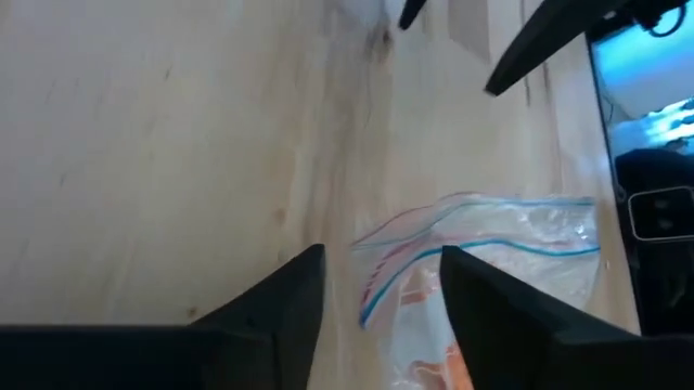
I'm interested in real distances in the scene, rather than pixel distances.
Operator: If I drew a straight line from point <672, 88> to point <33, 46>, how long would it be? Tell me briefly.
Robot: About 3568 millimeters apart.
Operator: Of the two, point <628, 180> and point <33, 46>, which one is farther back? Tell me briefly.
Robot: Point <628, 180>.
Operator: How far off is point <484, 144> from whoever took this picture? Tell me briefly.
Robot: 209 millimeters from the camera.
Operator: Can you tell me which is farther away, point <672, 88> or point <125, 135>? Tell me briefly.
Robot: Point <672, 88>, by depth.
Operator: What's the range from the camera to point <9, 255>? Tell me briefly.
Robot: Somewhere near 79 millimeters.
Operator: Say the depth of point <126, 23>. Tell me briefly.
Robot: Maybe 106 millimeters.
